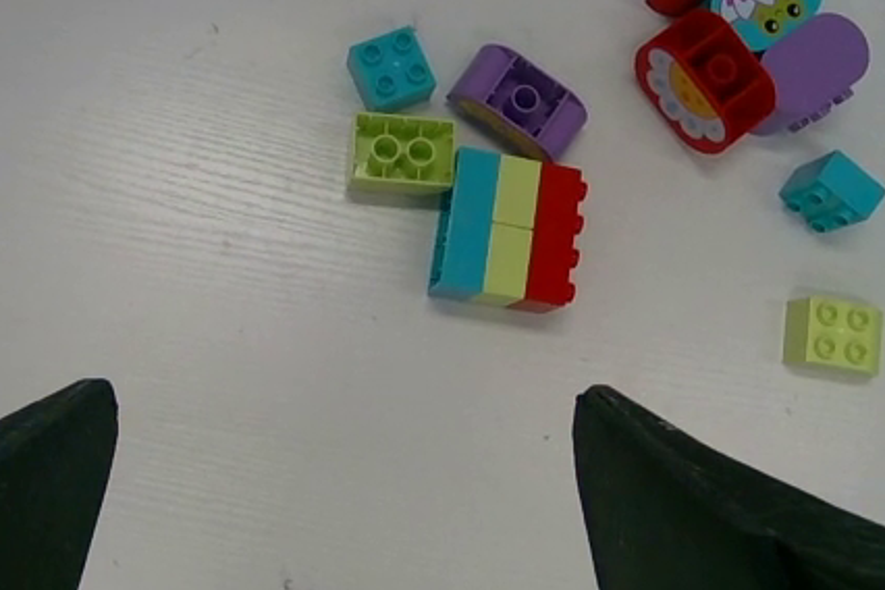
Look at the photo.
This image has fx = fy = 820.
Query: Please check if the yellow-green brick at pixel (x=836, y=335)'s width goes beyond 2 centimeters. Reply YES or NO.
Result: YES
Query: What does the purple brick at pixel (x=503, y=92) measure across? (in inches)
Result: approx. 1.5 inches
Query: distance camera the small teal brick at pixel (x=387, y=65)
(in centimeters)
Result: approx. 37.4 centimeters
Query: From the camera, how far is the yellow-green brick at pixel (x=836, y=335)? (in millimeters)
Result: approx. 381 millimeters
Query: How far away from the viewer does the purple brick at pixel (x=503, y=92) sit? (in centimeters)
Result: approx. 38.6 centimeters
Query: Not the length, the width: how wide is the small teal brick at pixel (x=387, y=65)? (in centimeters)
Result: approx. 3.5 centimeters
